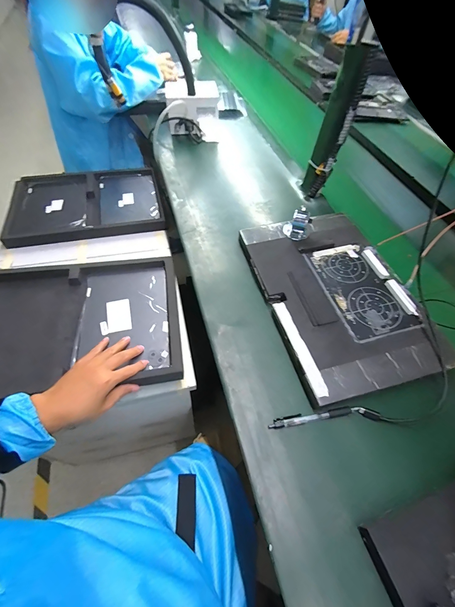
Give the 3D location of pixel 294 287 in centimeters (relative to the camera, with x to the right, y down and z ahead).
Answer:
(12.3, -3.0, 50.4)

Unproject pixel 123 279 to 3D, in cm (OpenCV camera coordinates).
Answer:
(-23.3, -5.4, 61.2)

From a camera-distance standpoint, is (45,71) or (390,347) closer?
(390,347)

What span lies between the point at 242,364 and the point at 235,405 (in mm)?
66

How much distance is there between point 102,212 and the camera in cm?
77.9

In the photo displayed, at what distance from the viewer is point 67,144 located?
1.038m

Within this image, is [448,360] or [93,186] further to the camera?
[93,186]

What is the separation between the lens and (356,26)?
1.518 ft

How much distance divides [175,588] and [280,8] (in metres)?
2.680

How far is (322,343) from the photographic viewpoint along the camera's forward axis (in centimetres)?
44.6

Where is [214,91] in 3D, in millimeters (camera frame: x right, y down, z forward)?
(-42, -653, 839)

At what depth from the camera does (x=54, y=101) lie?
2.924 ft

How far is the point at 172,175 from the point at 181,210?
15.9 cm

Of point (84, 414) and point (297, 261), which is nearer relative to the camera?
point (84, 414)

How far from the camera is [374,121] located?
104.6cm

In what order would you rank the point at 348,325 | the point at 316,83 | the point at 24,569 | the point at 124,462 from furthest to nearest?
the point at 316,83 > the point at 124,462 > the point at 348,325 > the point at 24,569

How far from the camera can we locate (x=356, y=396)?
0.402 m

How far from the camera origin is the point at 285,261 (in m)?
0.537

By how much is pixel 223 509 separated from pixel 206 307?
1.146 feet

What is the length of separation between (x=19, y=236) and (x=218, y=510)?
77.3cm

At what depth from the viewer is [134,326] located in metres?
0.547

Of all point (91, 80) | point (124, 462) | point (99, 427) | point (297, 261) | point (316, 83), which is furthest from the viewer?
point (316, 83)

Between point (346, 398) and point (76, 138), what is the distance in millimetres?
1209
